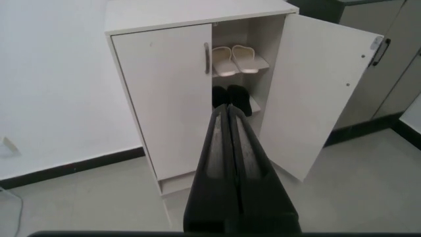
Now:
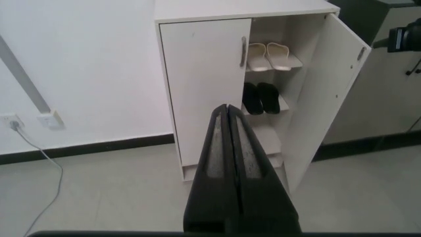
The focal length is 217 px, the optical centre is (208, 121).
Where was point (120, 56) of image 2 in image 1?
[76, 70]
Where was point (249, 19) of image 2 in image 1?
[209, 24]
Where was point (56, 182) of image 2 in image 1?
[15, 217]
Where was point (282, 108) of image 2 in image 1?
[254, 110]
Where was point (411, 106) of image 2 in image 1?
[372, 96]
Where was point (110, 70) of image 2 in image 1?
[66, 87]
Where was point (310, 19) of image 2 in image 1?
[272, 19]
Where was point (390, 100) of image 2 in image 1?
[354, 92]
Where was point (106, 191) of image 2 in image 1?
[77, 218]
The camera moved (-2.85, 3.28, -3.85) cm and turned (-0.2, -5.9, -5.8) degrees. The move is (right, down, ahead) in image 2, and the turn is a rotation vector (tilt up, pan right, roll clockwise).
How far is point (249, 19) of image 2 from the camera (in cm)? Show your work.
In image 1: (209, 24)
Lens distortion: small
With the camera's turn undone = (209, 24) rotated by (0.2, 5.9, 5.8) degrees = (241, 24)
Disparity in x = 241 − 249 = -8 px, too small to triangulate
Depth by eye ≈ 63.4 cm
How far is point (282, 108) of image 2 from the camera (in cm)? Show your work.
In image 1: (254, 110)
Lens distortion: small
With the camera's turn undone = (254, 110) rotated by (0.2, 5.9, 5.8) degrees = (279, 115)
Disparity in y = 115 − 108 = 7 px, too small to triangulate
Depth by eye ≈ 103.2 cm
